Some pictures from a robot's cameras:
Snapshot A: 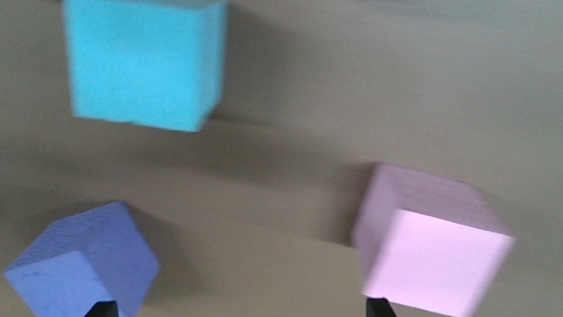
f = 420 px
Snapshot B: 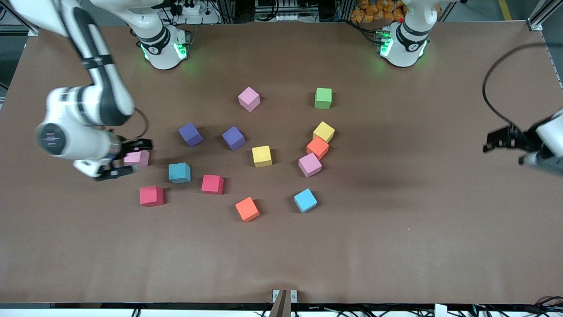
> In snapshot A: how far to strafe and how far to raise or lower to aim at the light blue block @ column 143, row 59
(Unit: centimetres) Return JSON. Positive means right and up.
{"right_cm": -4.9, "up_cm": 9.9}
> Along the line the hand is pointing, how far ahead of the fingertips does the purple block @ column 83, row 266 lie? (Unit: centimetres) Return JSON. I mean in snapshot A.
{"result_cm": 9.1}
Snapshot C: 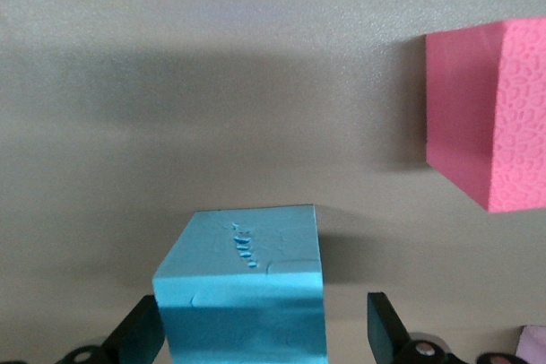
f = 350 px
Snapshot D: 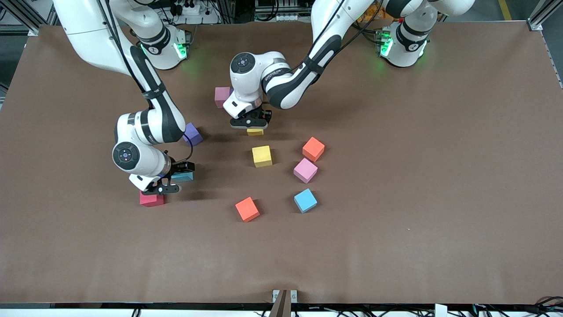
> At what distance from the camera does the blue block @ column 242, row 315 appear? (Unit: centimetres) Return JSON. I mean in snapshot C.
{"result_cm": 12.4}
